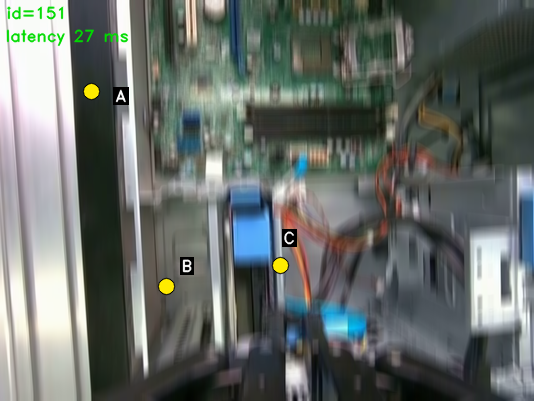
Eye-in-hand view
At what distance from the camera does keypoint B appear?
~33.9 cm.
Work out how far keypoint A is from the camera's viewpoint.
~16.2 cm.
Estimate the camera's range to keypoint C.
~20.4 cm.
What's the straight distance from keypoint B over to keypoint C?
~18.1 cm.
